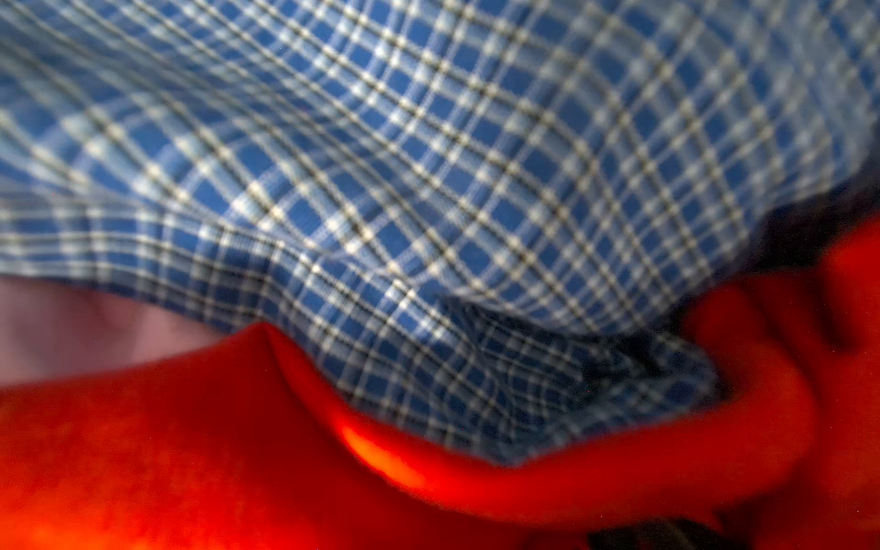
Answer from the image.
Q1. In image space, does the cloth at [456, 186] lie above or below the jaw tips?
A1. Above.

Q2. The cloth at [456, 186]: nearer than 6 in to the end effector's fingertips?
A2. Yes.

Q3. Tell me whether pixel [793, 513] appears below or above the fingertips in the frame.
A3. Below.

